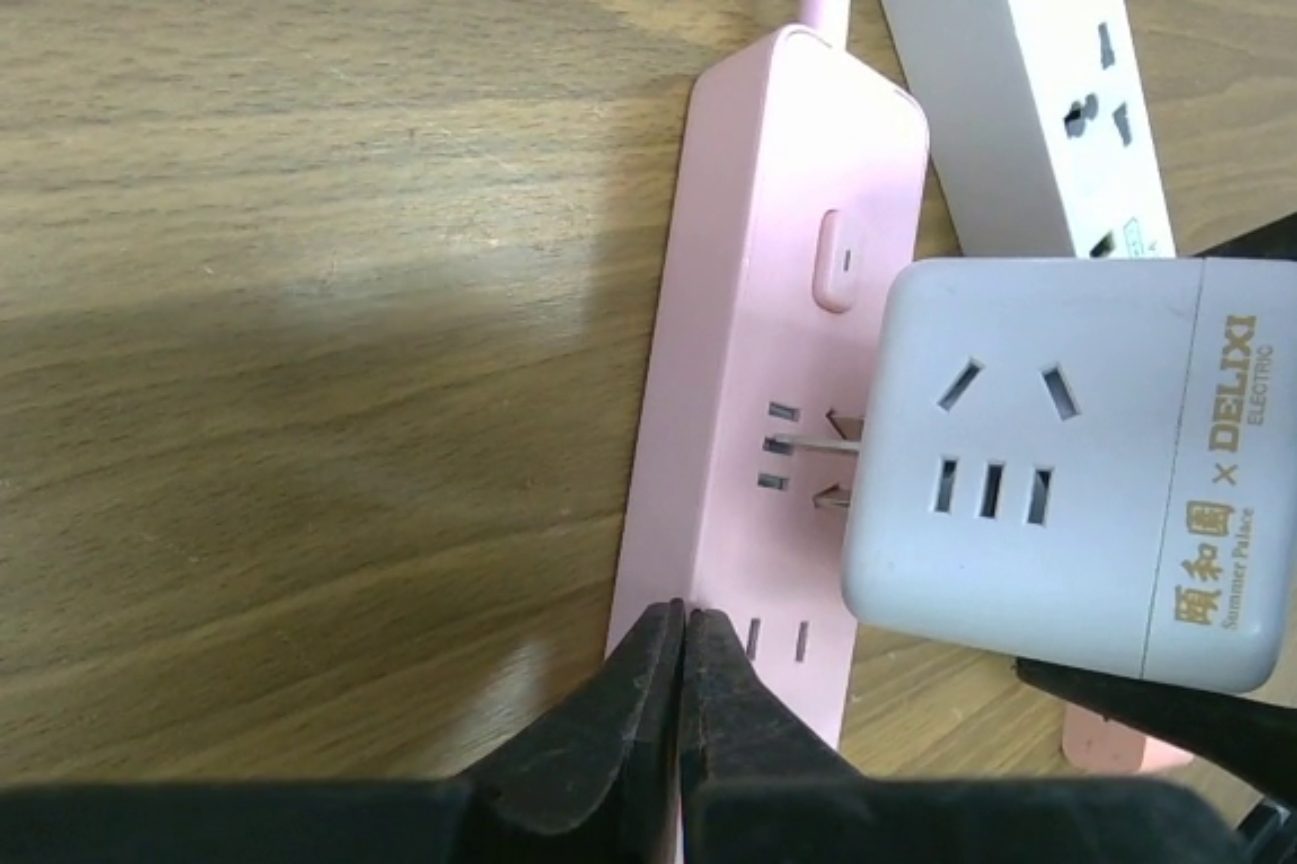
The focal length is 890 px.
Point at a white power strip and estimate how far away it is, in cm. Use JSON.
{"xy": [1018, 62], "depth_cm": 18.9}
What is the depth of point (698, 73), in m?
0.171
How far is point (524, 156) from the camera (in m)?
0.150
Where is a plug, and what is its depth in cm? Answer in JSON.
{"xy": [1088, 490], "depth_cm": 11.3}
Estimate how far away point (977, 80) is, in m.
0.197
